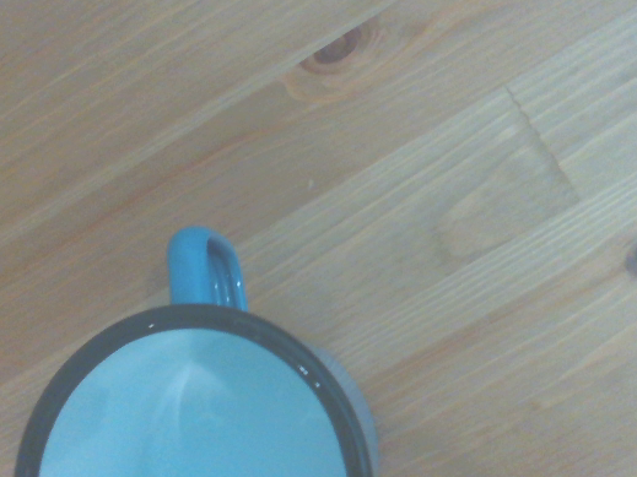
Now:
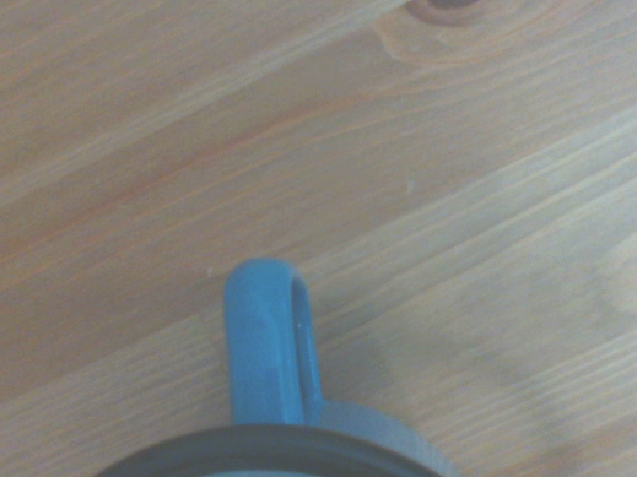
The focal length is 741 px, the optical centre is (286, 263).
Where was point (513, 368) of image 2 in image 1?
[385, 301]
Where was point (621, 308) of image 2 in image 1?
[455, 253]
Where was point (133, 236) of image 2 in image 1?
[129, 233]
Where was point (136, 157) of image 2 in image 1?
[129, 180]
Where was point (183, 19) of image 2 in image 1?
[155, 86]
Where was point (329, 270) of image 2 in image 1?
[259, 245]
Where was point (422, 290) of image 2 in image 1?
[322, 253]
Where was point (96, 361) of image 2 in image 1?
[109, 320]
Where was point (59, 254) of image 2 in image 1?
[81, 250]
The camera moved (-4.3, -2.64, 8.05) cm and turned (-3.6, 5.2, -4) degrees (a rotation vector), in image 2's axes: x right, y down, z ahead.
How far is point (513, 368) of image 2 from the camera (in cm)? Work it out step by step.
Same point in image 1: (385, 301)
Lens distortion: small
With the camera's turn undone = (385, 301) rotated by (3.6, -5.2, 4) degrees = (316, 259)
Disparity in x = 316 - 513 = -197 px
Pixels from centre = 316 - 286 = 30 px
Depth = (focal length * move right - pixels from centre * move ahead) / disparity = (741 * (-4.3) - 30 * 8.05) / (-197) = (-3186.3 - 241.5) / (-197) = -3427.8 / (-197) = 17.4 cm
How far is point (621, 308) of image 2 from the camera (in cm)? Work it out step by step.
Same point in image 1: (455, 253)
Lens distortion: small
With the camera's turn undone = (455, 253) rotated by (3.6, -5.2, 4) degrees = (388, 216)
Disparity in x = 388 - 621 = -233 px
Pixels from centre = 388 - 286 = 102 px
Depth = (focal length * move right - pixels from centre * move ahead) / disparity = (741 * (-4.3) - 102 * 8.05) / (-233) = (-3186.3 - 821.1) / (-233) = -4007.4 / (-233) = 17.2 cm
